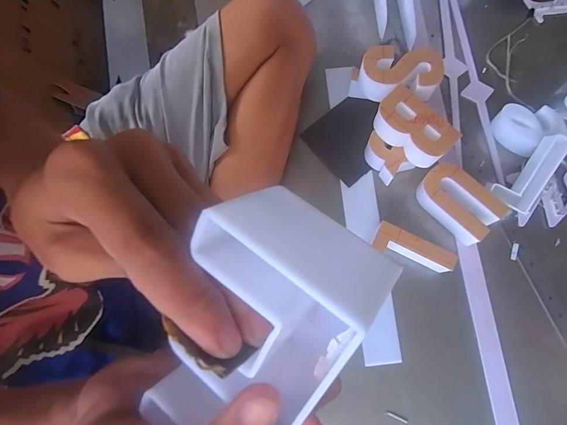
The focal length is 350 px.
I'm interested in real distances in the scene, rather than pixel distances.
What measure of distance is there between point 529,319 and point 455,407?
16.0cm

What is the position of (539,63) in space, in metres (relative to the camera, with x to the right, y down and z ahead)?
(0.437, -0.255, 0.567)

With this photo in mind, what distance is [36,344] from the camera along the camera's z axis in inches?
13.68

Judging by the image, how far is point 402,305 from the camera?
0.499m

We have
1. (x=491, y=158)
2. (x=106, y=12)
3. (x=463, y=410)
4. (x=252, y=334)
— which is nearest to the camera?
(x=252, y=334)

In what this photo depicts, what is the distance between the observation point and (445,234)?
500 millimetres

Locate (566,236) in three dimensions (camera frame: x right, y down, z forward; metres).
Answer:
(0.415, 0.035, 0.484)

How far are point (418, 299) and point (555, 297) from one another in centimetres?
18.8

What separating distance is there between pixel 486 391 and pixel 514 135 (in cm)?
36.6

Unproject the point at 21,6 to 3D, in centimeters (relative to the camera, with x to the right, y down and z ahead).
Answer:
(-89.2, -70.9, 128.7)

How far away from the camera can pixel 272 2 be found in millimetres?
474

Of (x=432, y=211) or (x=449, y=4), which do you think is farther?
(x=449, y=4)

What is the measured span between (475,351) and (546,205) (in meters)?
0.238

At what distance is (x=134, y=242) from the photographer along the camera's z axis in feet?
0.370

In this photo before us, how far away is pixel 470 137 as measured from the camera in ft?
1.801

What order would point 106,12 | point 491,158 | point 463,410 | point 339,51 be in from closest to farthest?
point 463,410, point 491,158, point 339,51, point 106,12

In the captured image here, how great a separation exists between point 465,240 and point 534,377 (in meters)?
0.204

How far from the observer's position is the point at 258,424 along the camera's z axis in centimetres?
11.2

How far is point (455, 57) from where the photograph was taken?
0.571 metres

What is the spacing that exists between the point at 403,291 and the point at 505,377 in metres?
0.171

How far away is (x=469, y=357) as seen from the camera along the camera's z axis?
0.458 metres

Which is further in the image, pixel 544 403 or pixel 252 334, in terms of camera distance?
pixel 544 403
